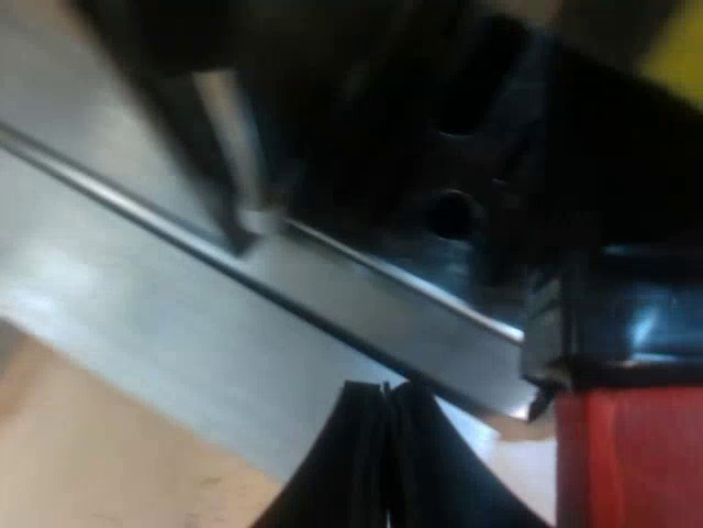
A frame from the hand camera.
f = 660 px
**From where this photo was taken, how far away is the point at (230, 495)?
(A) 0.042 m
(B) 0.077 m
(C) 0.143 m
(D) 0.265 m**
D

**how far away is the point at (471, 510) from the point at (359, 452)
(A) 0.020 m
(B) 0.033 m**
A

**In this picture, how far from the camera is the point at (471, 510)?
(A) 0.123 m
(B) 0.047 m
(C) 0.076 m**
C

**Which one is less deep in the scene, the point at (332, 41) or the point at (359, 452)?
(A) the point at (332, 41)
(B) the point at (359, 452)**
B

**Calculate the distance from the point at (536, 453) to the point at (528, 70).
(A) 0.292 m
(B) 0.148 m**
B

